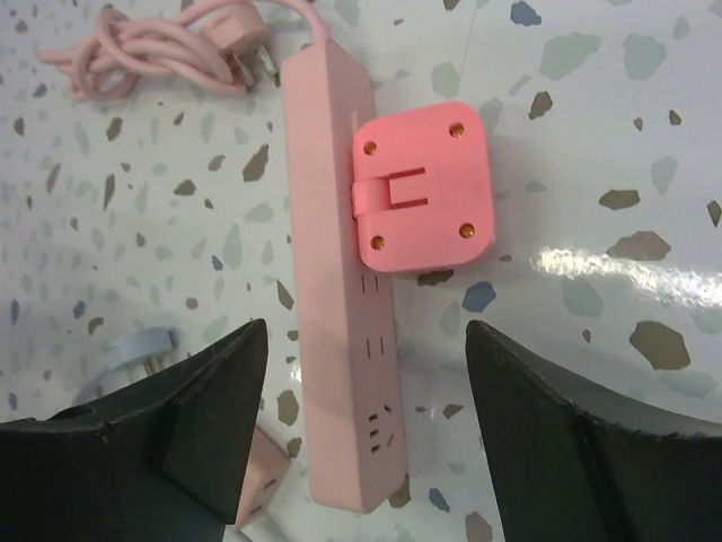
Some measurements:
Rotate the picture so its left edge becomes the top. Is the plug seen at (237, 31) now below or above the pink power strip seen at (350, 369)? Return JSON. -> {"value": "above"}
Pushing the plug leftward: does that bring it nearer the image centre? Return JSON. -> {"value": "no"}
